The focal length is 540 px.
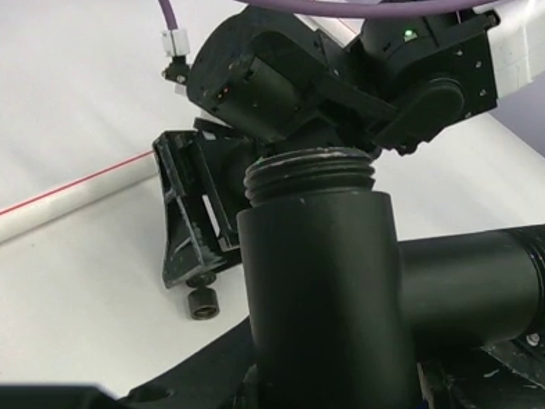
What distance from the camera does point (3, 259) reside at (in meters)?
0.444

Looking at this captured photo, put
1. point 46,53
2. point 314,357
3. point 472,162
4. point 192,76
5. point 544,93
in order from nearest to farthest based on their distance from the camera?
point 314,357
point 192,76
point 46,53
point 472,162
point 544,93

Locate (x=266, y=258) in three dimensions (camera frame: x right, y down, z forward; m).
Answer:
(-0.001, 0.009, 0.086)

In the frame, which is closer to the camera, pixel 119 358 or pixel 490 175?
pixel 119 358

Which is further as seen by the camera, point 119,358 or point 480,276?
point 119,358

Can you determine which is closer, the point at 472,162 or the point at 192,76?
the point at 192,76

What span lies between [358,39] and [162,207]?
26.0 cm

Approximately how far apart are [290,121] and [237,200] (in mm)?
95

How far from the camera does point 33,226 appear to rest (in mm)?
466

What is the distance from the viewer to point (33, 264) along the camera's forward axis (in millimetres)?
449

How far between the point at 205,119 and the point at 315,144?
0.109 meters

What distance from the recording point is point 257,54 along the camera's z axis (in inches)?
11.40

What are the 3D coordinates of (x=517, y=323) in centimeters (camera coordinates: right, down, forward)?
(4.6, 2.3, 9.7)

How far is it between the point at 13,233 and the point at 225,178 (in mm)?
186

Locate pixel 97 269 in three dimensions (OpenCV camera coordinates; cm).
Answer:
(-14.1, 5.4, 46.0)

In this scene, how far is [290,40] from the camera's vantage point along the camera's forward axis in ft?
0.944

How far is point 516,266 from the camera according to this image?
97mm

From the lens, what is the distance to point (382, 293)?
8.4 cm

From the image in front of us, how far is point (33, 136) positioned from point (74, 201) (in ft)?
0.317

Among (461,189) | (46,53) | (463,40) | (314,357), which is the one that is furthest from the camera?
(461,189)

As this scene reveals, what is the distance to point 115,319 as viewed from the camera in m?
0.436

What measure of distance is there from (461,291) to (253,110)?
8.96 inches

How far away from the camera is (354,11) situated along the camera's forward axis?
302mm
